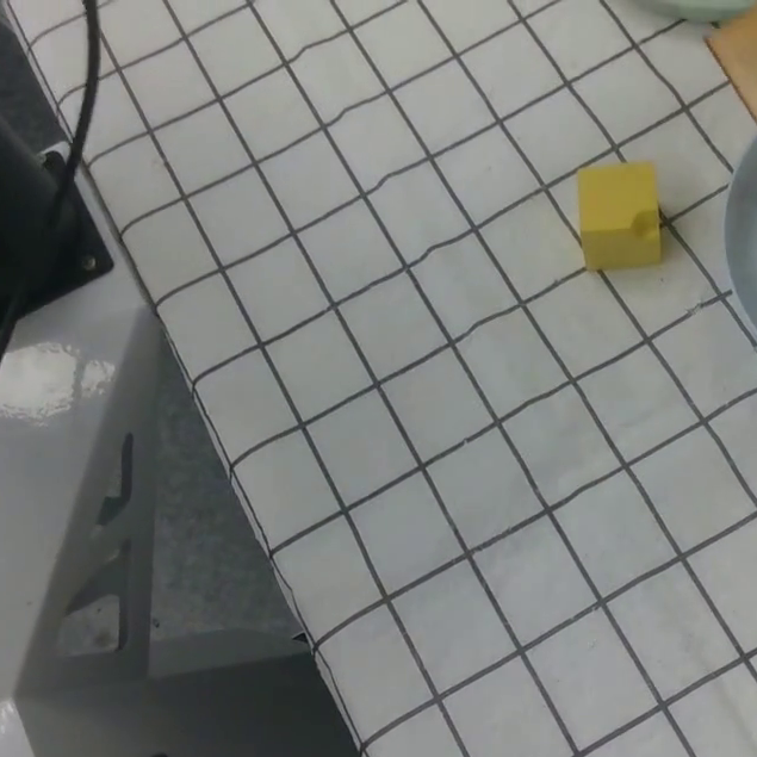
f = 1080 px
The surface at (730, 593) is 0.0 centimetres above the table.
